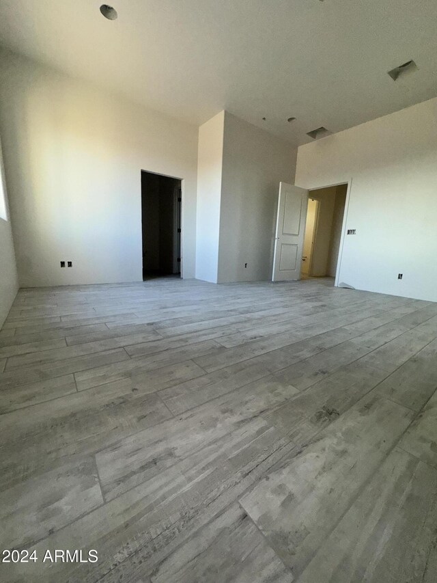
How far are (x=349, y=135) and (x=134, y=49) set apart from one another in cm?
387

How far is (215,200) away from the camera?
14.4 feet

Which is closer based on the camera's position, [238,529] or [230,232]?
[238,529]

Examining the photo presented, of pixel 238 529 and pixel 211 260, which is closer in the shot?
pixel 238 529

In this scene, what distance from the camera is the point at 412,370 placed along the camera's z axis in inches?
58.6

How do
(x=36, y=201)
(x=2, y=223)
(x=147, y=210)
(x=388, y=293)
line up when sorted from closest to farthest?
1. (x=2, y=223)
2. (x=36, y=201)
3. (x=388, y=293)
4. (x=147, y=210)

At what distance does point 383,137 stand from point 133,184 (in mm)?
4401

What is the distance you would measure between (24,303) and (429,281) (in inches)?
222

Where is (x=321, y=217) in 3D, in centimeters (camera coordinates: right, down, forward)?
(290, -209, 650)

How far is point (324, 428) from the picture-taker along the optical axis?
974 mm

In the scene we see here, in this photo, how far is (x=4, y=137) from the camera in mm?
3076

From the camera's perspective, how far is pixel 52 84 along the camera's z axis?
325 centimetres

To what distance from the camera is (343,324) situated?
2.35 m

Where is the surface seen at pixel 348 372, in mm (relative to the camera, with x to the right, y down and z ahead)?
(798, 498, 1421)

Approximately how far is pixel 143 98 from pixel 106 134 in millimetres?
844

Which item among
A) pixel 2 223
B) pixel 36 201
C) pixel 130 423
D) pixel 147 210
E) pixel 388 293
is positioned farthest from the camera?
pixel 147 210

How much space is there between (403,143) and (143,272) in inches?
219

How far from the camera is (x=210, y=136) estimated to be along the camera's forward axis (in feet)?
14.3

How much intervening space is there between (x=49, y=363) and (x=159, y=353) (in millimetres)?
640

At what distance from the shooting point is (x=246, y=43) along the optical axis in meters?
2.65

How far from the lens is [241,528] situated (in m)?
0.61

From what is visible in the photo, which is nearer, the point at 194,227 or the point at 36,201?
the point at 36,201

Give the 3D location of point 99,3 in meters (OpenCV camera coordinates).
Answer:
(-1.16, -2.80, 2.25)
